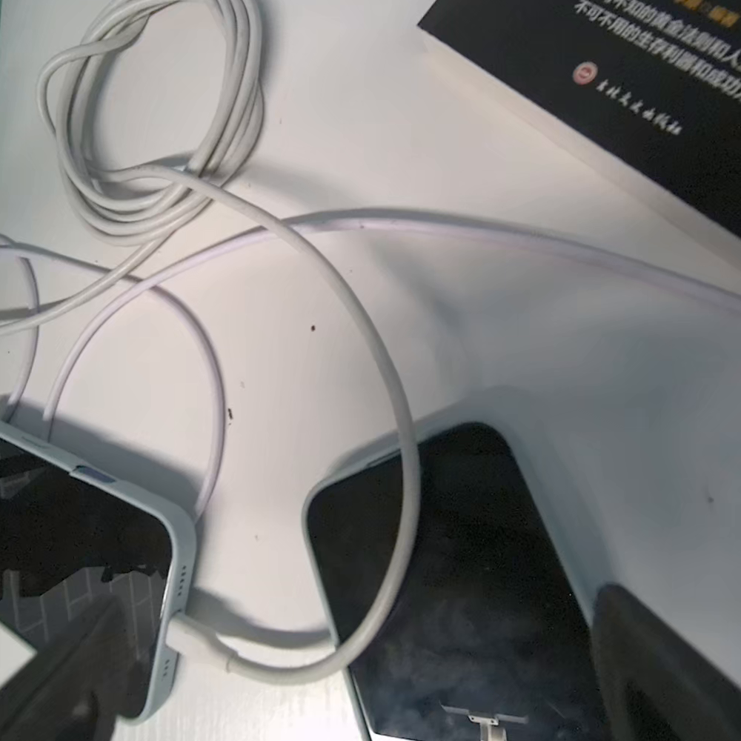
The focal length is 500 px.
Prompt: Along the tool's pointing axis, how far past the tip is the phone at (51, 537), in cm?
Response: 8.2 cm in the pointing direction.

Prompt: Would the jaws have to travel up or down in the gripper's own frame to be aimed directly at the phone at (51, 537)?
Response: The gripper should go down.

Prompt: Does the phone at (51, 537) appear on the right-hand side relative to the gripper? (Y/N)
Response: N

